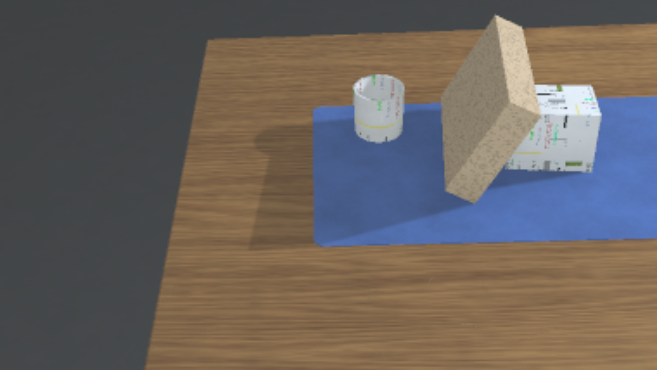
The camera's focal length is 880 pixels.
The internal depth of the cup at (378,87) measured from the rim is 5.1 centimetres.
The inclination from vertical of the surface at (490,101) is 27°.
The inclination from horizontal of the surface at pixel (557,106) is 1°.
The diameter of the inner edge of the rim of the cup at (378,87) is 4.9 centimetres.
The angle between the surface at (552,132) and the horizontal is 90°.
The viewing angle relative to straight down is 52°.
